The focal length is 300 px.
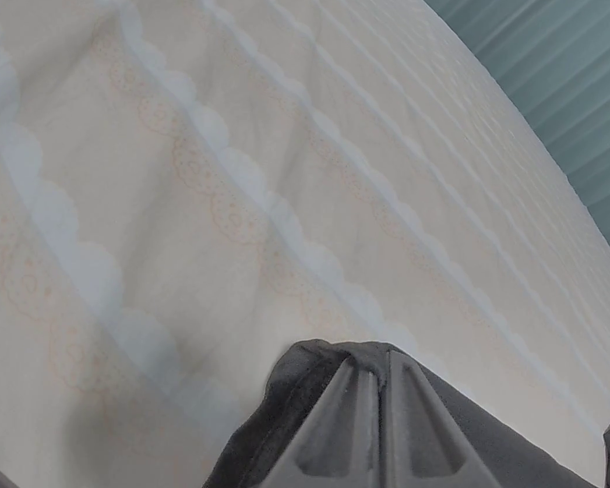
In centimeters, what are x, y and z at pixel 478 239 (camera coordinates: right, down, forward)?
(14.8, -0.1, 23.4)

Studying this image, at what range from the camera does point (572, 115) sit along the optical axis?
910mm

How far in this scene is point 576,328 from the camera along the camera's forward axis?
28.6 centimetres

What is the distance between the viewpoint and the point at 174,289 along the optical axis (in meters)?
0.108

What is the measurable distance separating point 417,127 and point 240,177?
201 mm

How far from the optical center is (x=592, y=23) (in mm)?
657

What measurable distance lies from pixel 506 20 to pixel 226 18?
1373 millimetres

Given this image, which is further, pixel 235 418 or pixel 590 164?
pixel 590 164

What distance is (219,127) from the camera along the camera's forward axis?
14.4 cm

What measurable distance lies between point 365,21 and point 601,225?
1609mm

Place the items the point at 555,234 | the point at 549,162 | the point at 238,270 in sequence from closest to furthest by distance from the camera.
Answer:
1. the point at 238,270
2. the point at 555,234
3. the point at 549,162

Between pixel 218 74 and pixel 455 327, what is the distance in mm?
208

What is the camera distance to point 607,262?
2.131ft

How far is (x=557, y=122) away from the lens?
96.8cm

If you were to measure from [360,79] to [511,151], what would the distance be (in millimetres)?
397

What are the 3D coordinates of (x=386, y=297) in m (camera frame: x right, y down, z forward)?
(0.042, 0.029, 0.155)

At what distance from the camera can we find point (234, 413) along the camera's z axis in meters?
0.100

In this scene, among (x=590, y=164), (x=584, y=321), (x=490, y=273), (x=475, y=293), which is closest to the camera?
(x=475, y=293)

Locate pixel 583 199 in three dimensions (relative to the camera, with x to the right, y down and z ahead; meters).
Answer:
(1.334, -0.183, 1.062)

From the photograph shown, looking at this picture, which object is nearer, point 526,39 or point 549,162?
point 549,162

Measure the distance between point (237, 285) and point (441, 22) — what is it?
107.7 centimetres

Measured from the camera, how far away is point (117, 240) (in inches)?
4.06

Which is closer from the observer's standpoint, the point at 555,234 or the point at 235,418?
the point at 235,418
